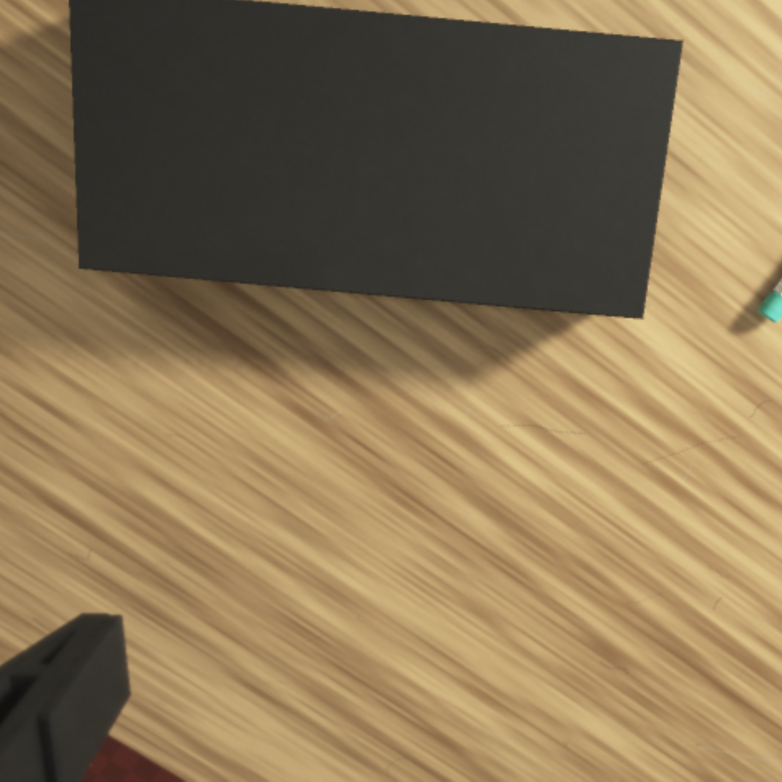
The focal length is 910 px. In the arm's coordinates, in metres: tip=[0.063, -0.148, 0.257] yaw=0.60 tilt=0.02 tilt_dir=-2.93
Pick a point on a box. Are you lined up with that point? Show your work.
Box: at (369, 151)
Going straight down, the gripper lands at: (478, 289)
Error right in the picture ≈ -0.034 m
Error up in the picture ≈ 0.050 m
Picture right, in the arm's axes = (cos(yaw), sin(yaw)) = (cos(0.60), sin(0.60)) = (0.825, 0.565)
Picture up, in the arm's axes = (-sin(yaw), cos(yaw)) = (-0.565, 0.825)
Move = error right · picture right + error up · picture up = -0.034 · (0.825, 0.565) + 0.050 · (-0.565, 0.825) = (-0.056, 0.022) m
New position = tip + move = (0.063, -0.148) + (-0.056, 0.022) = (0.007, -0.126) m
Distance to move = √((-0.056)² + 0.022²) = 0.060 m
Lined up (within 0.02 m)? 0.060 ≥ 0.02, so no
